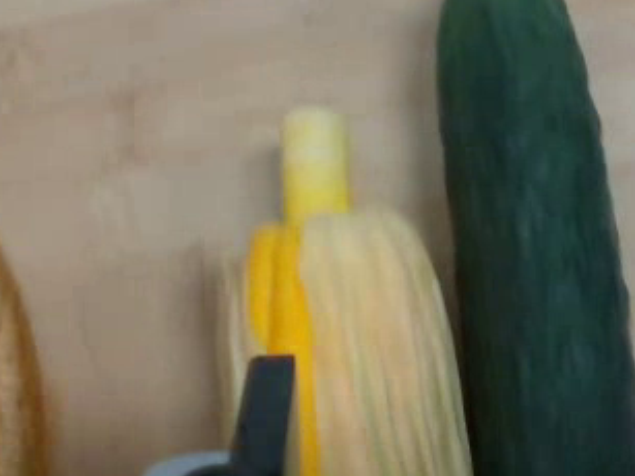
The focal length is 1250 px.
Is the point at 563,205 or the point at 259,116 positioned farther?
the point at 259,116

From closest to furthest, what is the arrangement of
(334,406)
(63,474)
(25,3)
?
(334,406) < (63,474) < (25,3)

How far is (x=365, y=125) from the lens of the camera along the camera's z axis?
13.14 inches

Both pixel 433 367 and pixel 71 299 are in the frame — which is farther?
pixel 71 299

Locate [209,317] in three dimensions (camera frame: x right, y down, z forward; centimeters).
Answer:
(-2.8, 2.1, 32.5)

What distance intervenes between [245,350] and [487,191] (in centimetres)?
6.4

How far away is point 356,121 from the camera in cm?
33.4

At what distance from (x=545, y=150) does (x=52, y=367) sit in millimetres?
141

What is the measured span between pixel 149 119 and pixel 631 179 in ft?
0.427

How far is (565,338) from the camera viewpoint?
26.0 centimetres

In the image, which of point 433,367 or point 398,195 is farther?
point 398,195

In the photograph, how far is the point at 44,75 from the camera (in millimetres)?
354

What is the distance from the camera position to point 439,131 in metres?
0.330

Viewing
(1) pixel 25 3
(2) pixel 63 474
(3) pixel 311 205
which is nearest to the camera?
(3) pixel 311 205

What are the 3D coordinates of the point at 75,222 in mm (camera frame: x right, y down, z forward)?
(-65, -4, 340)

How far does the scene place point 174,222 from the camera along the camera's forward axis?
33.5cm

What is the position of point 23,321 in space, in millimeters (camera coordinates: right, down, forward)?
(-62, 18, 267)

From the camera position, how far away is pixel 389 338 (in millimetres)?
263

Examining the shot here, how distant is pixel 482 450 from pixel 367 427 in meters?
0.026

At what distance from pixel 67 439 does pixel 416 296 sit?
10.7 cm

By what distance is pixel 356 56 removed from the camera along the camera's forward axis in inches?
13.38

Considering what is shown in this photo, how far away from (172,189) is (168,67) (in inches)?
1.41

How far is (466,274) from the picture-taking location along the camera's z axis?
0.918 feet
